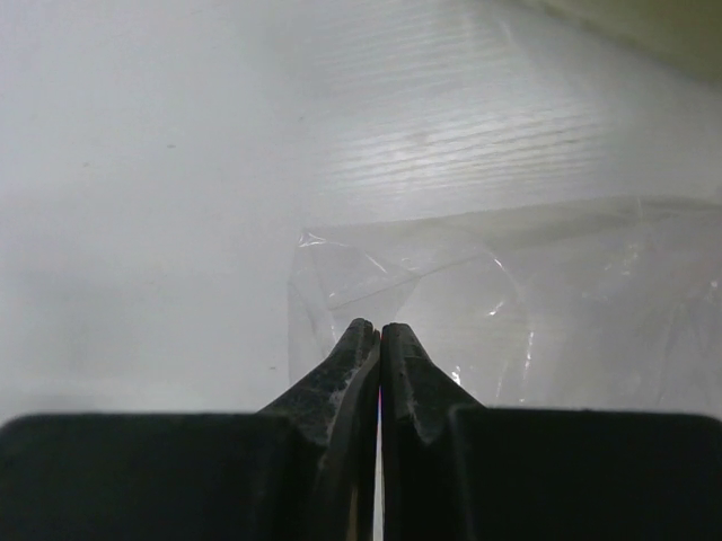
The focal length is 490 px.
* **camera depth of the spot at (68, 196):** 15.9 in.
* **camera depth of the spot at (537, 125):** 9.5 in.
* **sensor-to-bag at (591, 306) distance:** 9.5 in.
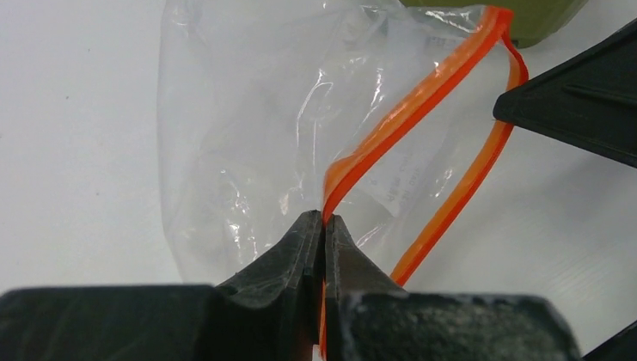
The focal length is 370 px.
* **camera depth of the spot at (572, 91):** 6.6 in.
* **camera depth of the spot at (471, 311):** 1.3 in.
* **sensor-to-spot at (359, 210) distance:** 14.0 in.
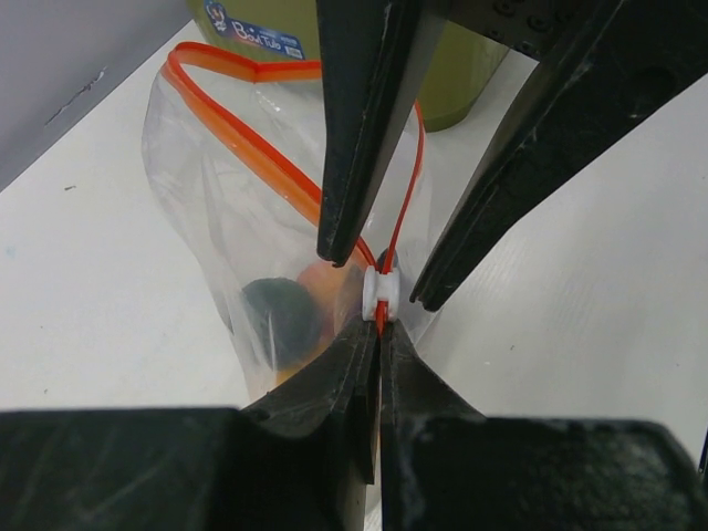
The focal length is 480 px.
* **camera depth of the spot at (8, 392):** 16.7 in.
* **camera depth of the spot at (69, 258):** 19.3 in.
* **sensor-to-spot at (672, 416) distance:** 12.7 in.
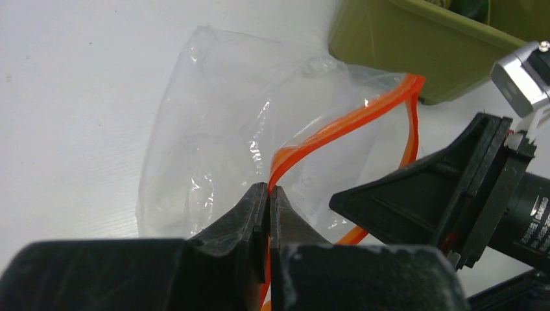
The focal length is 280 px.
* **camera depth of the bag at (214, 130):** 15.1 in.
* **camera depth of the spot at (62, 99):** 14.0 in.
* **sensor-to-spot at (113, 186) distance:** 13.2 in.
